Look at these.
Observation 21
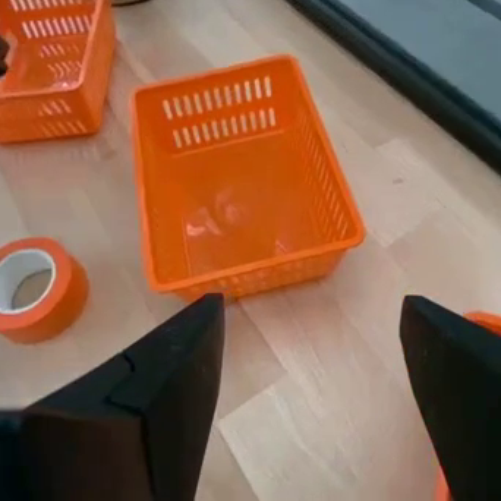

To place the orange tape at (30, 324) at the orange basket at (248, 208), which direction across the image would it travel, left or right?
right

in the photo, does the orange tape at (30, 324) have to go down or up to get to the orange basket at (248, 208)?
up

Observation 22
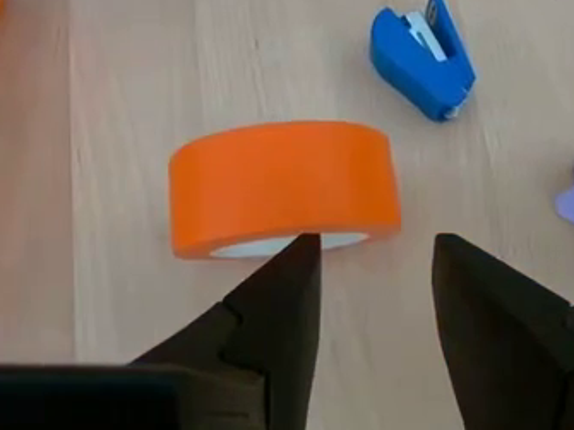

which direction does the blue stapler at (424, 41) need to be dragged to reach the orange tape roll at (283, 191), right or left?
left

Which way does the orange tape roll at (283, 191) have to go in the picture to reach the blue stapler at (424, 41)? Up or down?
up

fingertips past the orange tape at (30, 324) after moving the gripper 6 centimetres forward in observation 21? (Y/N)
N

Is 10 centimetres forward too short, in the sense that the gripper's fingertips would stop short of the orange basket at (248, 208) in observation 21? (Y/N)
Y

